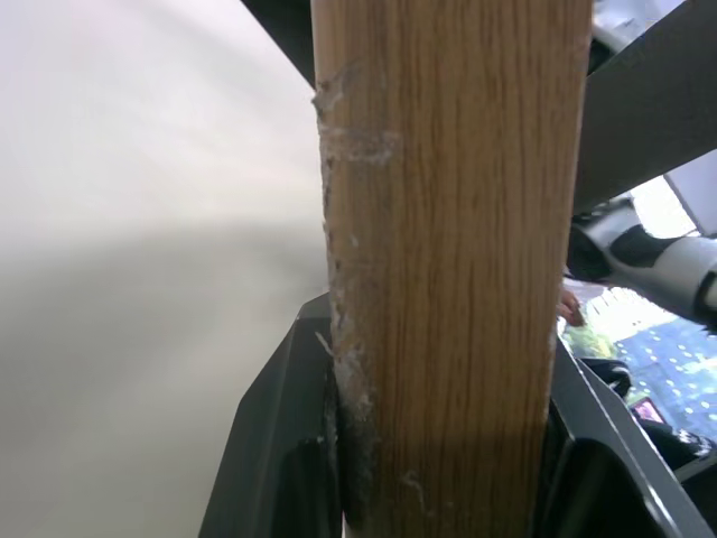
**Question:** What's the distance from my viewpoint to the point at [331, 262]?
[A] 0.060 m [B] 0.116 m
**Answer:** A

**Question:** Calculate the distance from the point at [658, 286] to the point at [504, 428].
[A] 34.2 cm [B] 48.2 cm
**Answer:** A

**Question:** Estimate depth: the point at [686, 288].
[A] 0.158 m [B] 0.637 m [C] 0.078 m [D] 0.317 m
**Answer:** D

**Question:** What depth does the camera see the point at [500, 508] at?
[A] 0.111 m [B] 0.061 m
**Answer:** B

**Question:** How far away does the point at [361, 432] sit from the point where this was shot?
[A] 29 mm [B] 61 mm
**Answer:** B

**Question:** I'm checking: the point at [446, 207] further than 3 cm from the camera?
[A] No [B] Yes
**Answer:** B

